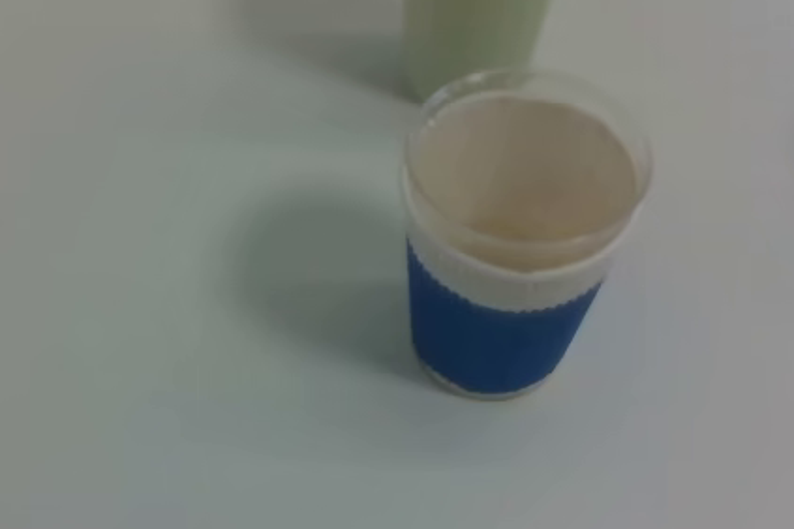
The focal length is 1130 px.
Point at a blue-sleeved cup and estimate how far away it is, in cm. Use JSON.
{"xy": [526, 166], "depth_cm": 37.9}
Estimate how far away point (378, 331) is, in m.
0.432
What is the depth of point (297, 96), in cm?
50.7
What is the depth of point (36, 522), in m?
0.386
